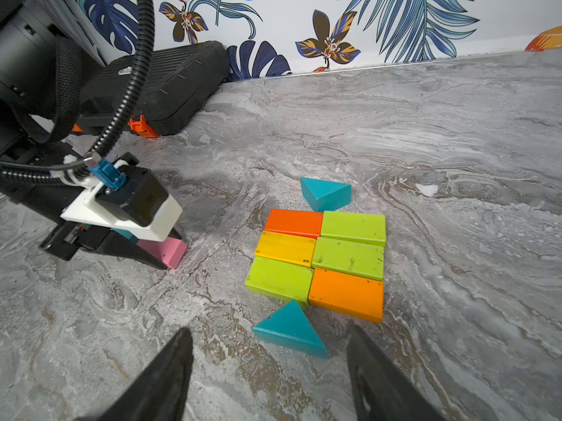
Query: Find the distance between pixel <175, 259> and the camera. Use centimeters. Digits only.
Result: 26.5
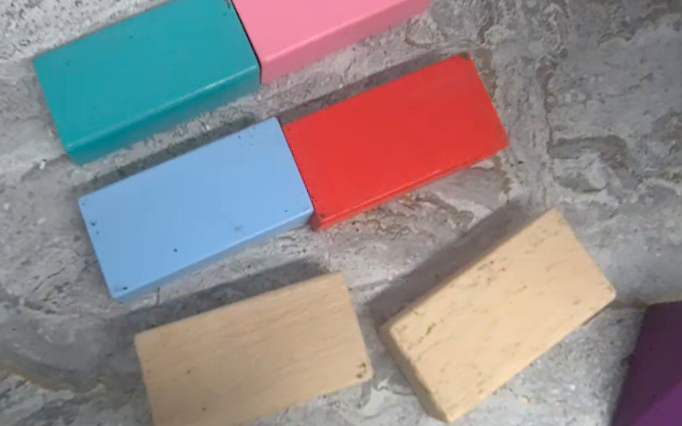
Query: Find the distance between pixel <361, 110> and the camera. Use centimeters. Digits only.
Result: 16.5
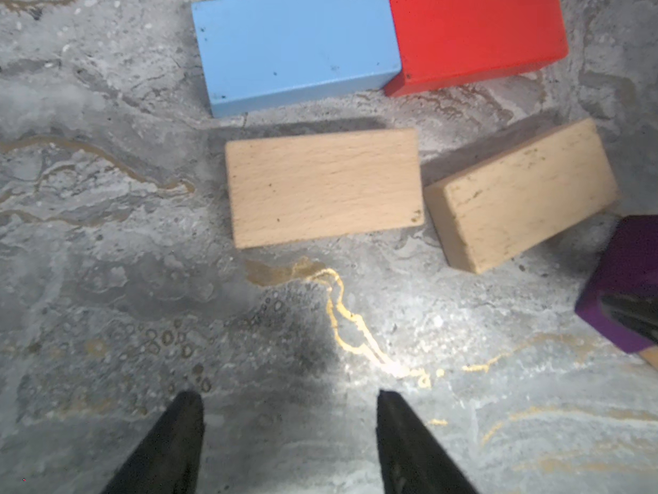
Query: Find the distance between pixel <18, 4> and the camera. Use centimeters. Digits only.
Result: 9.3
